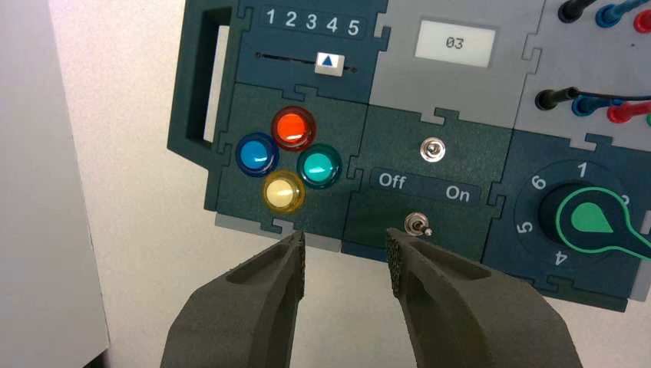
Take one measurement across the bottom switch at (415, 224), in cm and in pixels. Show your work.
True span ≈ 1.7 cm
Edges: (404, 224), (428, 224)
Apparent span = 428 - 404 = 24 px
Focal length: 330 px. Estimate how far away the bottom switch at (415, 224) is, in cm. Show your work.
Depth = focal length * true span / apparent span = 330 * 1.7 / 24 = 23.4 cm
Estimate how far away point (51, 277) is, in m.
0.336
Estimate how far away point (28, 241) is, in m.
0.318
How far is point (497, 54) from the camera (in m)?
0.226
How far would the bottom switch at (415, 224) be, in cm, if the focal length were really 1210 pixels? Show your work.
Depth = focal length * true span / apparent span = 1210 * 1.7 / 24 = 85.7 cm
